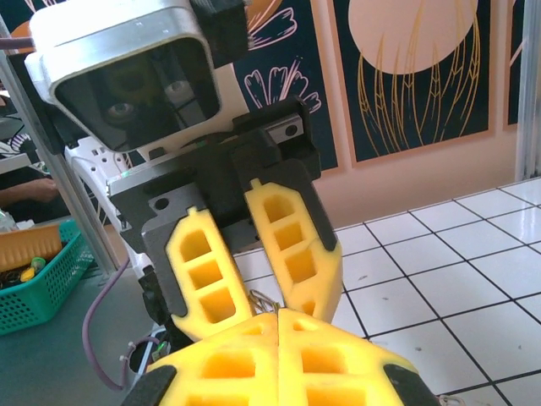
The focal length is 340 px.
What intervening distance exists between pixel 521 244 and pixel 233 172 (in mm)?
581

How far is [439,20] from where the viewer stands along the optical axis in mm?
659

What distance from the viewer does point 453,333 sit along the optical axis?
0.418 meters

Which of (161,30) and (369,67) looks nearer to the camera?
(161,30)

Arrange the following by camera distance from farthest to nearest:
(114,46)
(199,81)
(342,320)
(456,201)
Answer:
1. (456,201)
2. (342,320)
3. (199,81)
4. (114,46)

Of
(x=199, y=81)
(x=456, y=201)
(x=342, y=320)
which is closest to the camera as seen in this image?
(x=199, y=81)

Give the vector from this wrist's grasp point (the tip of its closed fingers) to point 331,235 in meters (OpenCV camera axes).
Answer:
(0.021, -0.024, 0.032)

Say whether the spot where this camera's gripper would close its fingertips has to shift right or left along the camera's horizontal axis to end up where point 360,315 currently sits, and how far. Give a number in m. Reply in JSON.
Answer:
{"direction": "right", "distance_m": 0.129}

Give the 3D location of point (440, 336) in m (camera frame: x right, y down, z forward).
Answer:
(0.215, 0.164, 0.418)

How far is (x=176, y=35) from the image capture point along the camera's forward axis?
0.285 feet

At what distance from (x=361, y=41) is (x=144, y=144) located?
0.662 m

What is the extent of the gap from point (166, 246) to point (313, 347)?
0.076 m

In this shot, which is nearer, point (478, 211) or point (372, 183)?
point (478, 211)

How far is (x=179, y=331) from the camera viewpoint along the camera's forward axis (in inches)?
18.09

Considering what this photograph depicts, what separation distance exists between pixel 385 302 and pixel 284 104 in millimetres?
421

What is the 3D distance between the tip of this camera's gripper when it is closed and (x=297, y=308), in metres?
0.023

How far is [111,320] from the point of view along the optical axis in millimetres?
616

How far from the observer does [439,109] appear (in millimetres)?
724

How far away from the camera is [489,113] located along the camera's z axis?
0.736 m

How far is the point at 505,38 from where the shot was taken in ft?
2.224

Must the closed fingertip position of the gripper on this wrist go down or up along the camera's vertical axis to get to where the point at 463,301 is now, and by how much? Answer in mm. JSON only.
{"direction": "down", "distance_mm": 97}

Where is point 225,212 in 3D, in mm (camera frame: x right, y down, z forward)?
(-22, 3, 163)

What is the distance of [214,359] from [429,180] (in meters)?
0.808

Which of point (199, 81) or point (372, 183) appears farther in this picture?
point (372, 183)

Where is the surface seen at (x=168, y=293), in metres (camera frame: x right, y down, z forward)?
(-0.037, 0.031, 0.120)

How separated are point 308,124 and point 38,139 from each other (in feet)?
2.275

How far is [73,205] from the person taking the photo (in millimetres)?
720
